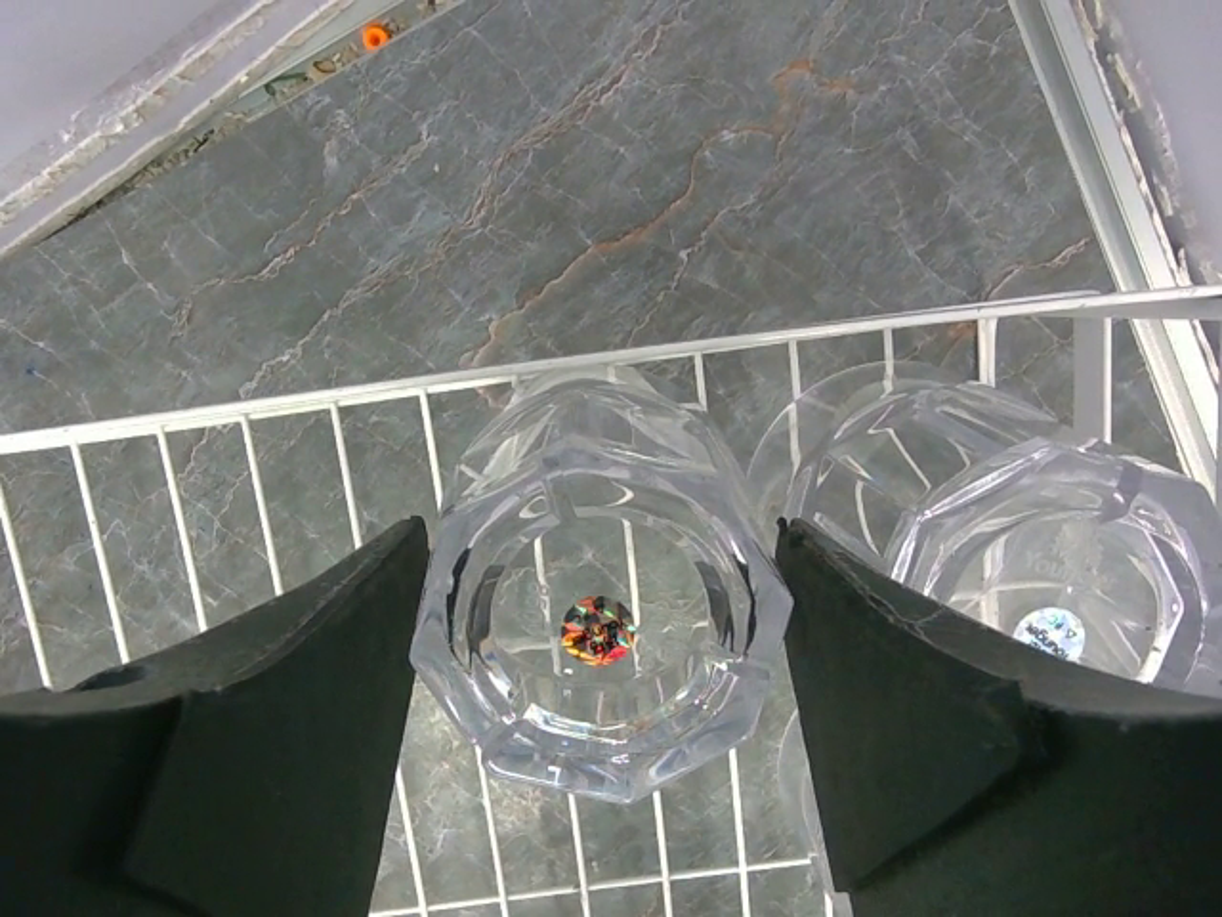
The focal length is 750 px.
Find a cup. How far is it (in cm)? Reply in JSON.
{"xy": [602, 640], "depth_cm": 13.6}
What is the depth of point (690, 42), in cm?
23.8
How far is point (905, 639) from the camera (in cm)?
8.9
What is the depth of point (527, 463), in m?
0.132
